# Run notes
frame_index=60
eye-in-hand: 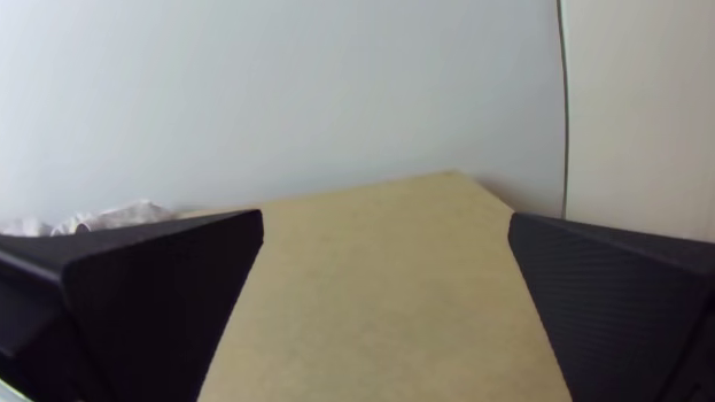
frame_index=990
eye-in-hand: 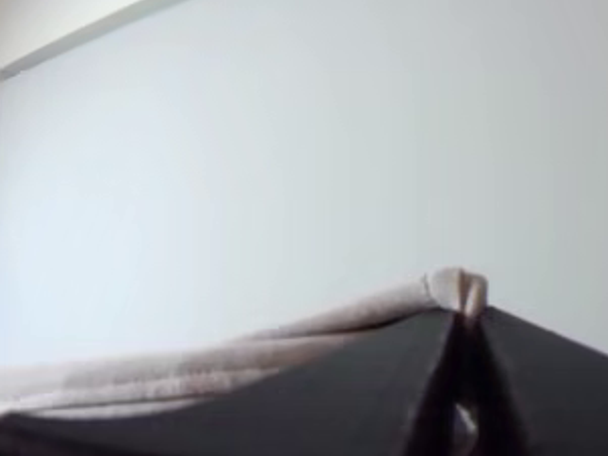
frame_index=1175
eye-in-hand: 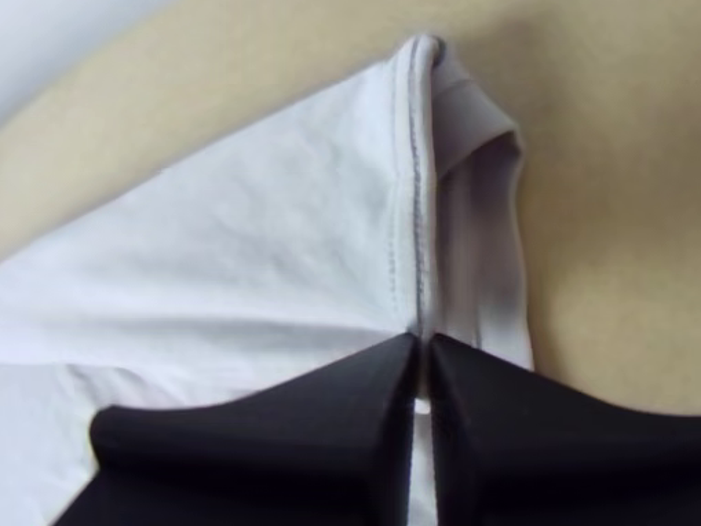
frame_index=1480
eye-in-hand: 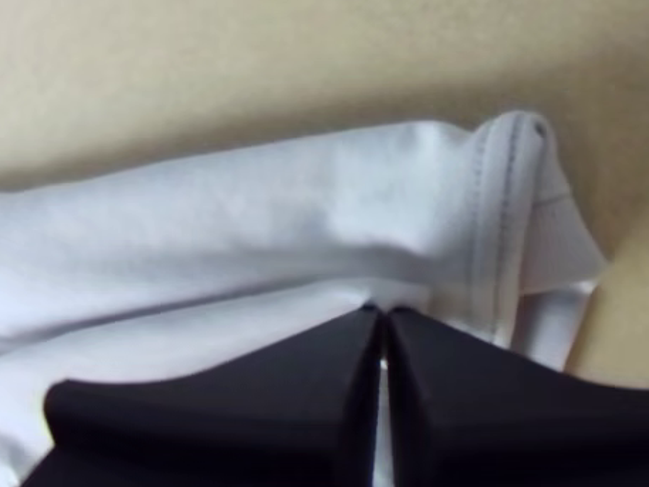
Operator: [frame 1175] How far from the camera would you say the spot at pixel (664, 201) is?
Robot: From the lens, the spot at pixel (664, 201) is about 12.3 cm away.
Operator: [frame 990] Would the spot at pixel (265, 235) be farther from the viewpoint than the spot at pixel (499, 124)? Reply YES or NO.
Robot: YES
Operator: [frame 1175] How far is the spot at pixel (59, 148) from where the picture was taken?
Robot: From the lens, the spot at pixel (59, 148) is about 28.4 cm away.
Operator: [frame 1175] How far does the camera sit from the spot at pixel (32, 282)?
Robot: The depth of the spot at pixel (32, 282) is 24.9 cm.
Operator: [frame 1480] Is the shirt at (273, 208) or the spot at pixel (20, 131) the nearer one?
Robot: Weighing the shirt at (273, 208) against the spot at pixel (20, 131) for camera distance, the nearer is the shirt at (273, 208).
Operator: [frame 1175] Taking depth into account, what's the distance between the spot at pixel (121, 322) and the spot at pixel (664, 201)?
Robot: The actual distance between the spot at pixel (121, 322) and the spot at pixel (664, 201) is close to 22.6 cm.
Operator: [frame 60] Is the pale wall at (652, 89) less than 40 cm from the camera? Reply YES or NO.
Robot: NO
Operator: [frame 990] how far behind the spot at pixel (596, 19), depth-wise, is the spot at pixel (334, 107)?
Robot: Along the optical axis, the spot at pixel (334, 107) lies beyond the spot at pixel (596, 19) by 17.9 cm.
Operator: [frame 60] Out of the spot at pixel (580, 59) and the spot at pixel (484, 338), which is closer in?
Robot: Between the spot at pixel (484, 338) and the spot at pixel (580, 59), the nearer to the camera turns out to be the spot at pixel (484, 338).
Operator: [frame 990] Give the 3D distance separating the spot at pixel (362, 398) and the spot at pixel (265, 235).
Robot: The distance separating the spot at pixel (362, 398) and the spot at pixel (265, 235) is roughly 82.1 cm.
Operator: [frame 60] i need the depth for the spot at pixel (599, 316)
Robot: Measured from the camera, the spot at pixel (599, 316) is 6.5 cm away.
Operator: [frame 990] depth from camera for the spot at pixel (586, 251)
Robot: The z-distance from the camera to the spot at pixel (586, 251) is 65.2 cm.
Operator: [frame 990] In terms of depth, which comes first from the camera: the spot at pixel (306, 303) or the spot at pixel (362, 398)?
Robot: In the comparison between the spot at pixel (306, 303) and the spot at pixel (362, 398), the closer to the camera is the spot at pixel (362, 398).
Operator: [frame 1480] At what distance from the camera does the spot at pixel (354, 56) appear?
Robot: The spot at pixel (354, 56) lies at roughly 12.5 cm from the camera.
